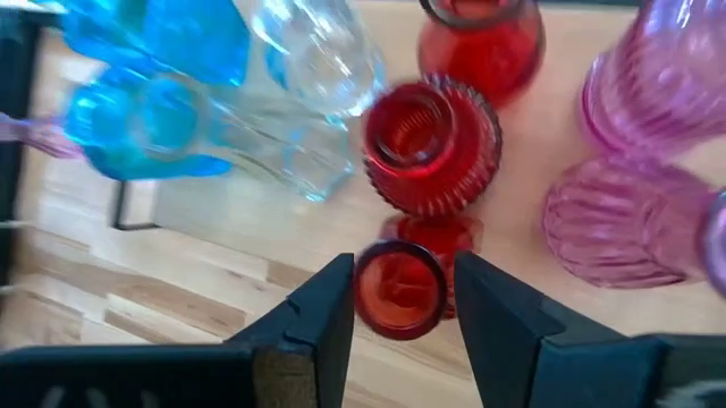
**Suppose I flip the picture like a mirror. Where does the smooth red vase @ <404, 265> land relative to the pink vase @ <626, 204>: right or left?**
right

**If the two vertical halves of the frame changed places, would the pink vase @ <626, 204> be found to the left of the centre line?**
yes

